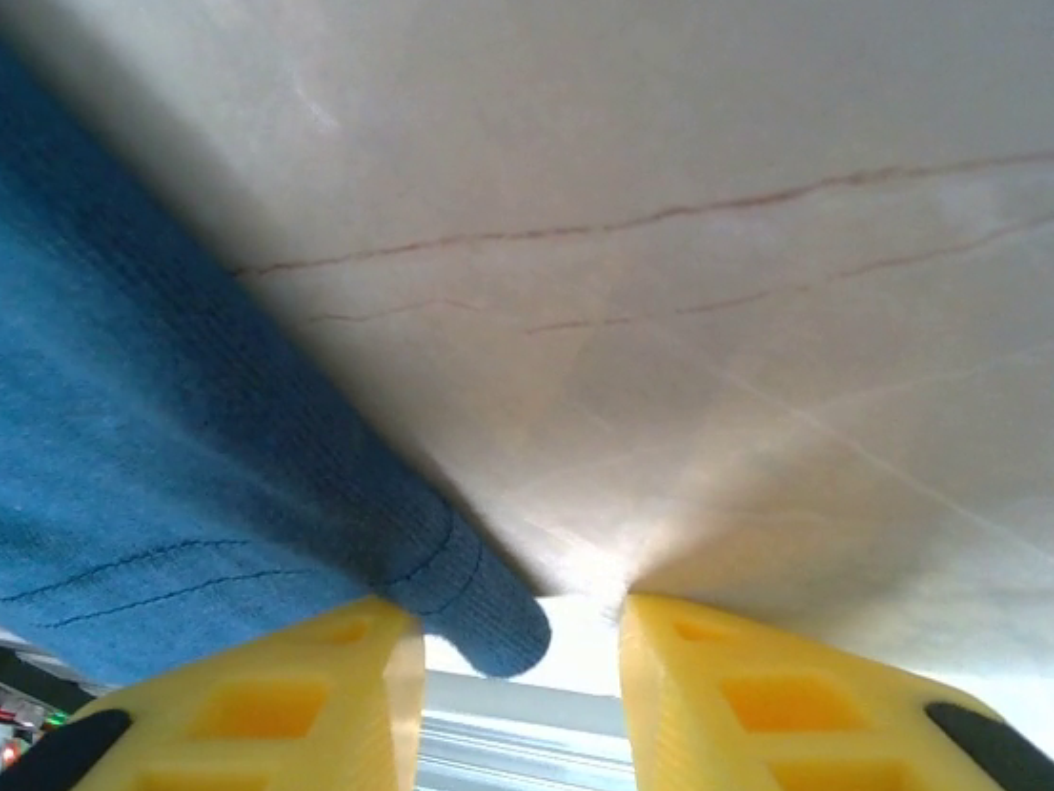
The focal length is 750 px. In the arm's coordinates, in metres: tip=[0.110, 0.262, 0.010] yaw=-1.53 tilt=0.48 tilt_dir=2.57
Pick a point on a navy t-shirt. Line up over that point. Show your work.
Navy t-shirt: at (77, 382)
Where the gripper would land: (519, 628)
Gap right in the image ≈ -0.041 m
Gap up in the image ≈ 0.040 m
Image right, in the arm's axes = (cos(yaw), sin(yaw)) = (cos(-1.53), sin(-1.53)) = (0.041, -0.999)
Image up, in the arm's axes = (-sin(yaw), cos(yaw)) = (0.999, 0.041)
Move = gap right · image right + gap up · image up = -0.041 · (0.041, -0.999) + 0.040 · (0.999, 0.041) = (0.038, 0.043) m
New position = tip + move = (0.110, 0.262) + (0.038, 0.043) = (0.148, 0.305) m
Length of the move = √(0.038² + 0.043²) = 0.057 m
Already lined up (within 0.02 m)? 0.057 ≥ 0.02, so no
